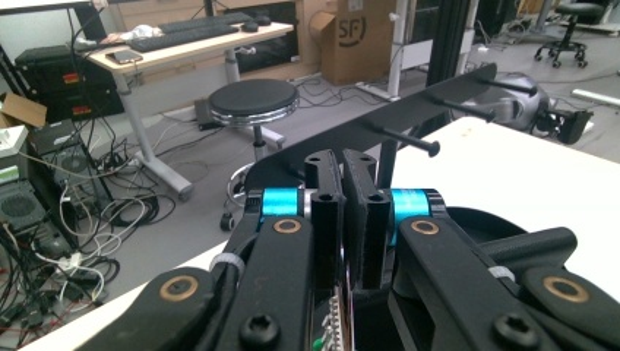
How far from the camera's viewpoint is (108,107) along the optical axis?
7.390ft

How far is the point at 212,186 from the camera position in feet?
5.159

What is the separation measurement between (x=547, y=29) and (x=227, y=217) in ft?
13.414

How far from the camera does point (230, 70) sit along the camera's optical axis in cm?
172.8

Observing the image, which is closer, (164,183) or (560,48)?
(164,183)

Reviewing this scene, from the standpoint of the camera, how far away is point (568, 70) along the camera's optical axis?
2.608 m

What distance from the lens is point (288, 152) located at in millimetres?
156

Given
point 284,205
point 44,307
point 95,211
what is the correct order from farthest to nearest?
point 95,211 → point 44,307 → point 284,205

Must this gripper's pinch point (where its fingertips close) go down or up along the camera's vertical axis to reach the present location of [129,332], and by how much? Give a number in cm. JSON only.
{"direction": "down", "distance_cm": 1.7}

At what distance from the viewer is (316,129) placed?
2.004 meters

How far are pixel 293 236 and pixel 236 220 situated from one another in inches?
52.04

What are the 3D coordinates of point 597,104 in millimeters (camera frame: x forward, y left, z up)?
(2125, -1936, 479)

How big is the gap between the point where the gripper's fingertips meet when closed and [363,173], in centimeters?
2.0

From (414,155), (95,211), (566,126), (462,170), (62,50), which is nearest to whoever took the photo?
(462,170)

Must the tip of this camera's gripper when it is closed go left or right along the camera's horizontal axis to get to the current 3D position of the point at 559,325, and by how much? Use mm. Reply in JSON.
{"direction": "right", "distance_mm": 30}

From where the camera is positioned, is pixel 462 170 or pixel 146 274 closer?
pixel 462 170

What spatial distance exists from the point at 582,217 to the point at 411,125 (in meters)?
0.317

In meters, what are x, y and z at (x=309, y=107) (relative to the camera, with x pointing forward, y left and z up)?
(2.285, 0.006, 0.489)

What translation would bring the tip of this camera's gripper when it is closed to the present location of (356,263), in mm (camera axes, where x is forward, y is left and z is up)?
(-27, -3, -17)

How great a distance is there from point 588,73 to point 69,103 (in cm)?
391.6

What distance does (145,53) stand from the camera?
1159mm

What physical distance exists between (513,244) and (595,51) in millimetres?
3940

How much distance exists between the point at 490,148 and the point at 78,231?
1.503 m

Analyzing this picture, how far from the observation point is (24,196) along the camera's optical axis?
3.479 feet

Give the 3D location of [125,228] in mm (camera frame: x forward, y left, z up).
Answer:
(1331, 781, -225)

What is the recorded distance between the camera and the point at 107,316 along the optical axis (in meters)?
0.317

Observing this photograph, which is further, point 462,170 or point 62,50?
point 62,50
